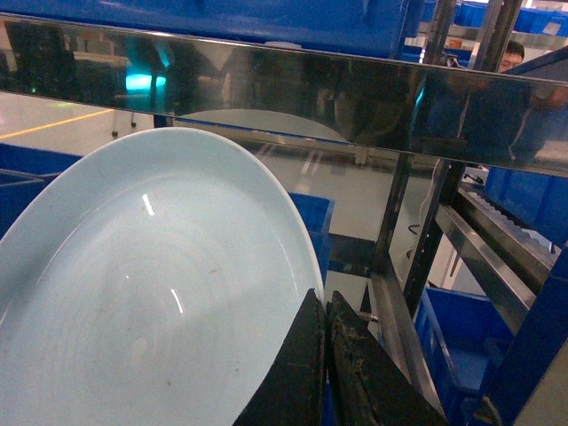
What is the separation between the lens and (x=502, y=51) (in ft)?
2.449

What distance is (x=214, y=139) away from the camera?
0.140 meters

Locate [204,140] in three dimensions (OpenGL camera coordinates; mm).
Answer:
(-34, 32, -144)

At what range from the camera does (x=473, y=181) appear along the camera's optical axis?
3.288 feet

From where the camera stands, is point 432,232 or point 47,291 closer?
point 47,291

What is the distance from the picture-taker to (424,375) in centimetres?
54.3

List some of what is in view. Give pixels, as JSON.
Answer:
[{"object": "mirror-like crossbar", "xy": [311, 88]}, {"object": "blue tray", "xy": [309, 215]}]

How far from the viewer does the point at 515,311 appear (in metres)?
0.447

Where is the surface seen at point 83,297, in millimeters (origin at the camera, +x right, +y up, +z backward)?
(-94, -35, -163)

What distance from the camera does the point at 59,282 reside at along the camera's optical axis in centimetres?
16.8

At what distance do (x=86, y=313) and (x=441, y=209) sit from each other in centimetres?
86.7

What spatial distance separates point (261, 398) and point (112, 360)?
0.109m

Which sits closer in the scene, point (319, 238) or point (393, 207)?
point (319, 238)

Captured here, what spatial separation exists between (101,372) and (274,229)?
3.67 inches

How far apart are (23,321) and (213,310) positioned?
9.8 cm

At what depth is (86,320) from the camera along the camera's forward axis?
0.158 meters

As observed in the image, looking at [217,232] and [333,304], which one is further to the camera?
[217,232]

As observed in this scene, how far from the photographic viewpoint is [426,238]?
944 millimetres
